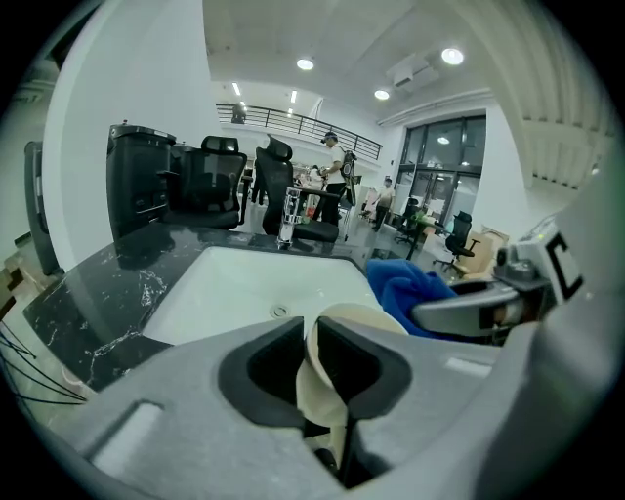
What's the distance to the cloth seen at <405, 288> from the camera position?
134 mm
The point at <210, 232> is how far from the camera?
416 mm
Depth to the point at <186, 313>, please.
165 mm
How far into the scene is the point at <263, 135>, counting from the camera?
4331 mm
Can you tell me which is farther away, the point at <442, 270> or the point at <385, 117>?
the point at <385, 117>
